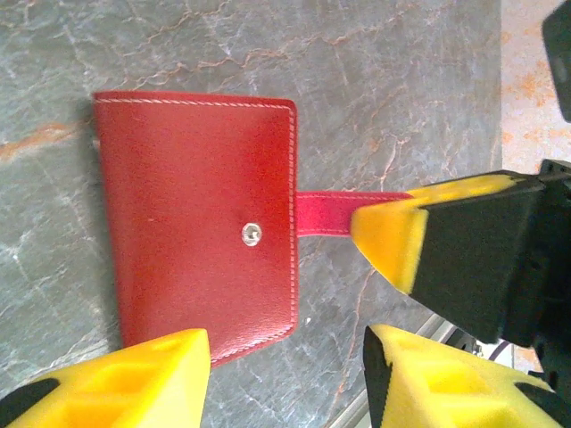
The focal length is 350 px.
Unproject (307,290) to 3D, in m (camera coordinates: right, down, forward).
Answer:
(0.015, 0.043, 0.202)

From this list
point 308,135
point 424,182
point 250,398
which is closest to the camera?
point 250,398

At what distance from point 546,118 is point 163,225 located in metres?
0.571

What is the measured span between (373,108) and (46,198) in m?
0.202

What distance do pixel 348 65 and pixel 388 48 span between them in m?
0.056

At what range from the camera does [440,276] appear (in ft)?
0.423

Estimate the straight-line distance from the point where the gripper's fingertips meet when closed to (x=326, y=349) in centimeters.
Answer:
13.6

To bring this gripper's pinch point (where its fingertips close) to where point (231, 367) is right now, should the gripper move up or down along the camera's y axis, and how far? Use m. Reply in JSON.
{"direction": "down", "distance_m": 0.038}

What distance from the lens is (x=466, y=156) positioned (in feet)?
1.254

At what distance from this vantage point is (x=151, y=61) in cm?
13.0

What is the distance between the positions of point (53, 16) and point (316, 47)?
0.130 meters

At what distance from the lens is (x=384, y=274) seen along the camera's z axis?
14.3 cm

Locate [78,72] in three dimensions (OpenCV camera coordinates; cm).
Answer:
(-6.6, -4.6, 11.3)

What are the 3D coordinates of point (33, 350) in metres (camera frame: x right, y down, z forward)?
(-0.077, 0.042, 0.108)

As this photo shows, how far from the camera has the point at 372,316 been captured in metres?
0.255

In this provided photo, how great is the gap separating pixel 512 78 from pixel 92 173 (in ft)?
1.917

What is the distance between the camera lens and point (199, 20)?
0.143 meters

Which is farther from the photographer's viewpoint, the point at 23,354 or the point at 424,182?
the point at 424,182

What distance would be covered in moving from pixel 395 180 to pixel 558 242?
0.158 m

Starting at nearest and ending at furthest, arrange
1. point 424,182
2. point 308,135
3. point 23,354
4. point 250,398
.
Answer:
point 23,354 → point 250,398 → point 308,135 → point 424,182

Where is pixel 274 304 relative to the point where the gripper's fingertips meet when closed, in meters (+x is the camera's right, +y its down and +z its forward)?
(-0.004, 0.005, 0.061)

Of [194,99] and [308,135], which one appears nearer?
[194,99]

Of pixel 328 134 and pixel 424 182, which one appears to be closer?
pixel 328 134

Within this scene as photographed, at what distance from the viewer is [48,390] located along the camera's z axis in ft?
0.202

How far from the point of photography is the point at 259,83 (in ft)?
0.550

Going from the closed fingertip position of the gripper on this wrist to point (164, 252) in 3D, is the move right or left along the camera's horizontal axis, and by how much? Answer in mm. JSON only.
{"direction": "left", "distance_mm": 42}

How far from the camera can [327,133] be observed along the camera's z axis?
0.207 meters
